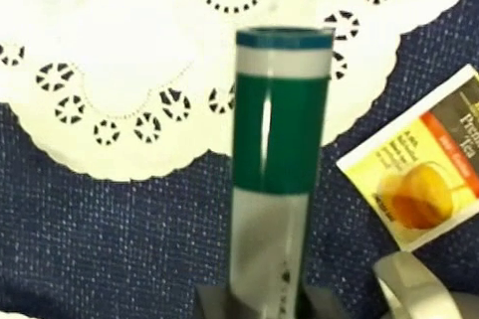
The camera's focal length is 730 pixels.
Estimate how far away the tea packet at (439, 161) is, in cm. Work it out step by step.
Actual span ≈ 5.6 cm
Edges: (403, 113), (478, 213)
Apparent span = √((478 − 403)² + (213 − 113)²) = 125 px
Depth = focal length × actual span / apparent span = 730 × 5.6 / 125 = 32.7 cm
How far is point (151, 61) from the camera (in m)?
0.301
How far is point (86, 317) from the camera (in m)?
0.348
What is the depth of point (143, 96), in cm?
30.6
